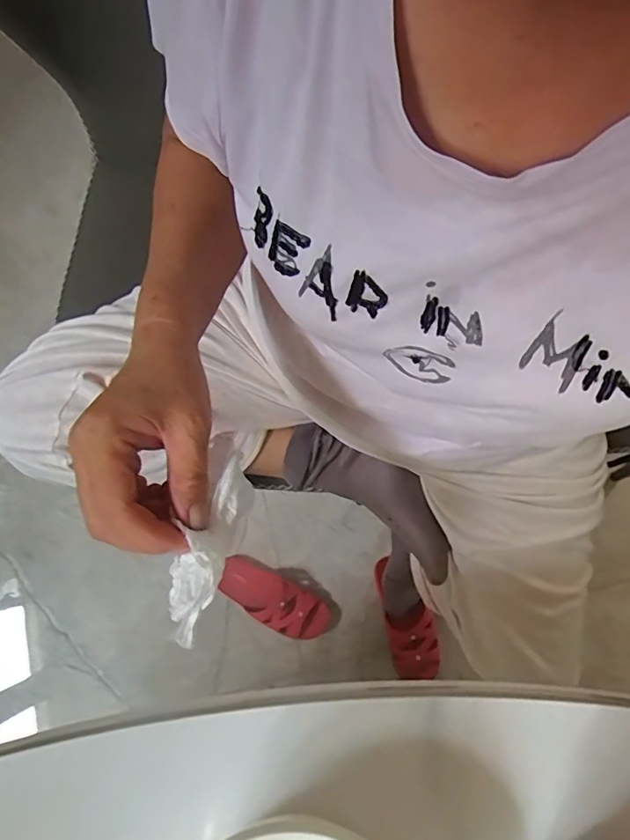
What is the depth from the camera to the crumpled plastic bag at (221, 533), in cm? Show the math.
Edges: (245, 438), (171, 620)
True size across the view ≈ 10.4 cm
Apparent size = √((245 - 171)² + (620 - 438)²) = 196 px
Focal length ≈ 520 px
Depth = focal length · true size / apparent size = 520 · 10.4 / 196 = 27.6 cm
